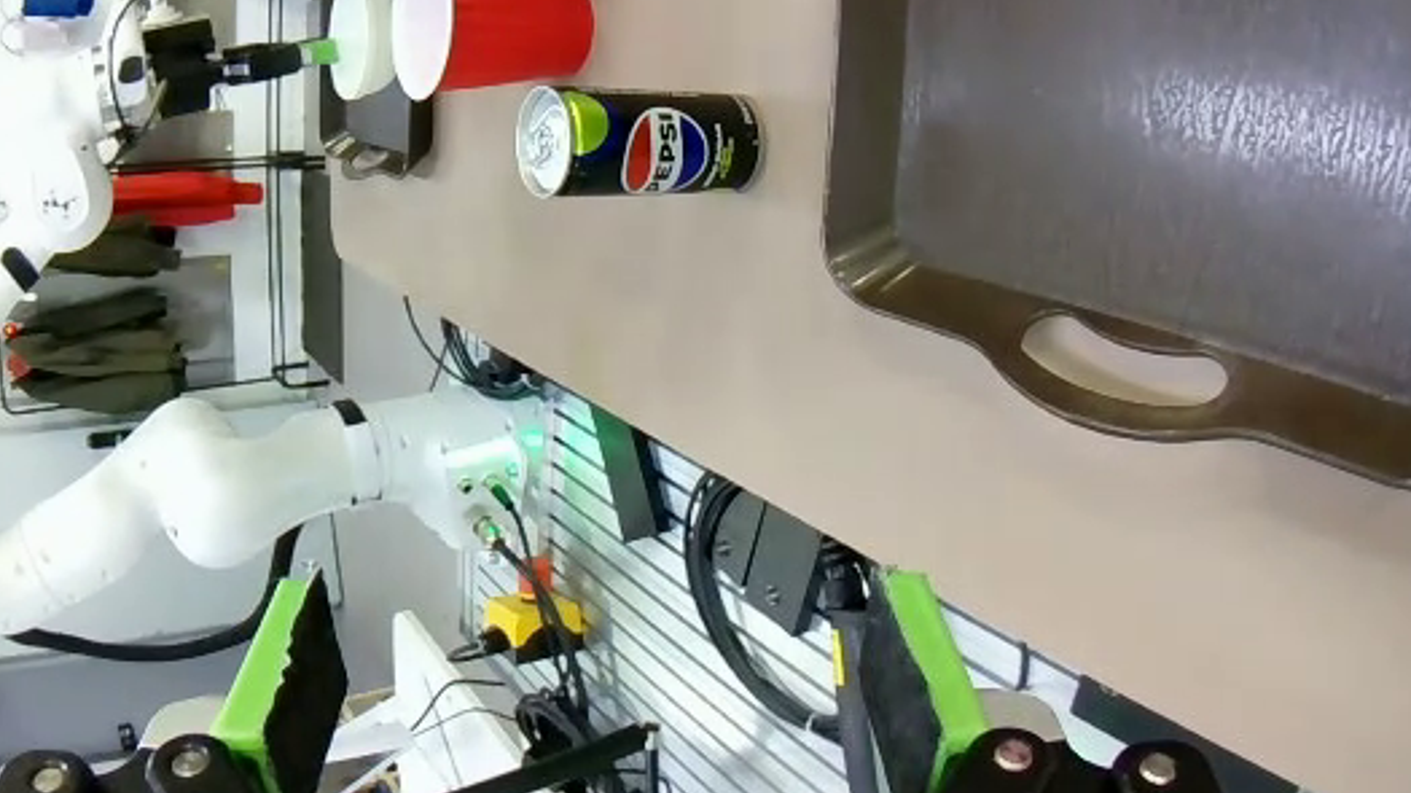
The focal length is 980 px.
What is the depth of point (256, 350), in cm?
476.7
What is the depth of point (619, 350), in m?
0.61
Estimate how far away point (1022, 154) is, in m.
0.35
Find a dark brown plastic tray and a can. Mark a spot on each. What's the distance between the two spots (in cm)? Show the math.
Dark brown plastic tray: pixel (1132, 106), depth ≈ 30.2 cm
Can: pixel (584, 141), depth ≈ 42.3 cm
Difference in the image plane ≈ 19.3 cm
Depth difference = 42.3 - 30.2 = 12.1 cm
Straight-line distance = √(difference in the image plane² + depth difference²) = √(19.3² + 12.1²) = 22.8 cm
